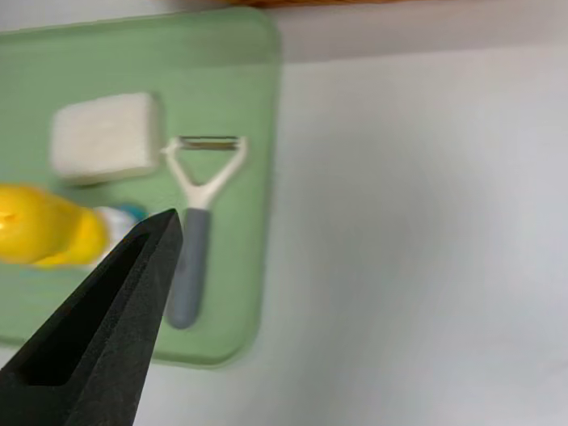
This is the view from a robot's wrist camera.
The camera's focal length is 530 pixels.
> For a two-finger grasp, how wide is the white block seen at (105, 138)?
6.3 centimeters
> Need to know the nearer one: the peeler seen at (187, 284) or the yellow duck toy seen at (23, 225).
the yellow duck toy
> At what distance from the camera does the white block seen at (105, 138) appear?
38.8 centimeters
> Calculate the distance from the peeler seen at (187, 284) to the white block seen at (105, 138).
12.8 centimeters
